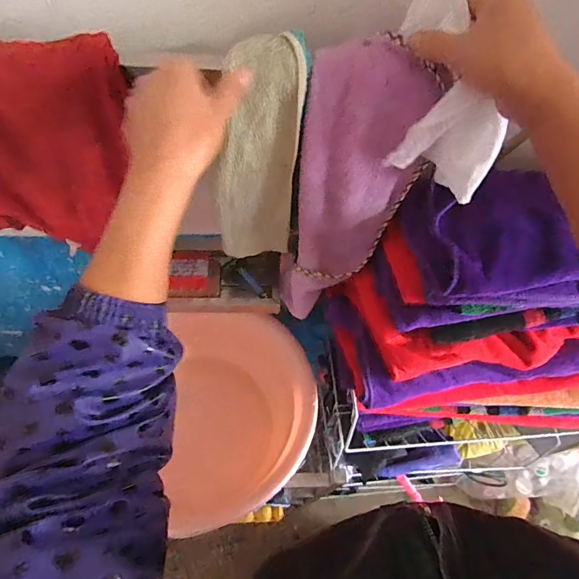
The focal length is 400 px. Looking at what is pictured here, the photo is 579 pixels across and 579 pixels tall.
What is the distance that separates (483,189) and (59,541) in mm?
449

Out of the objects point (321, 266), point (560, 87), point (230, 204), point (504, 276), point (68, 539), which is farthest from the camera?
point (321, 266)

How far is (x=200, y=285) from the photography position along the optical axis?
1.664 ft

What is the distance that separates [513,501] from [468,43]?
1.343 m

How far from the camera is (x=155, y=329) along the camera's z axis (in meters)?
0.268

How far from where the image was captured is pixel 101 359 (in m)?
0.235

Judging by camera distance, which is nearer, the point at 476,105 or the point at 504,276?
the point at 476,105

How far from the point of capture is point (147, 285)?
0.260m

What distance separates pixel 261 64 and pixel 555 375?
0.455 meters

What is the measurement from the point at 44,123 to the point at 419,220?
0.371 meters

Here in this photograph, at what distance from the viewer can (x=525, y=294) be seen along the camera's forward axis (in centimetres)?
37.3

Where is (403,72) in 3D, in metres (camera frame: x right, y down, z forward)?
(0.097, -0.184, 0.340)

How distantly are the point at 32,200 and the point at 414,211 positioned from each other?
0.418m

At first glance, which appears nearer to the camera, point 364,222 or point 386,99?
point 386,99

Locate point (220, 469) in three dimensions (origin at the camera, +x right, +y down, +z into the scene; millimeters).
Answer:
(-118, 307, 685)

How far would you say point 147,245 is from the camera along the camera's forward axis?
26.0cm

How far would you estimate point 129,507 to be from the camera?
0.221 m

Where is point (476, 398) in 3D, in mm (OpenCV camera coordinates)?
(232, 135, 496)

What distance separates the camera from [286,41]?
1.088 feet

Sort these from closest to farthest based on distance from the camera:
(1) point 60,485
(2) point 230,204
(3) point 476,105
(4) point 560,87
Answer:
1. (1) point 60,485
2. (4) point 560,87
3. (3) point 476,105
4. (2) point 230,204

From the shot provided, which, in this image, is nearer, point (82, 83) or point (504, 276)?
point (82, 83)

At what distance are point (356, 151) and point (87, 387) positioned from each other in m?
0.297

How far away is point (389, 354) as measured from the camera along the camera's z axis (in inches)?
17.49
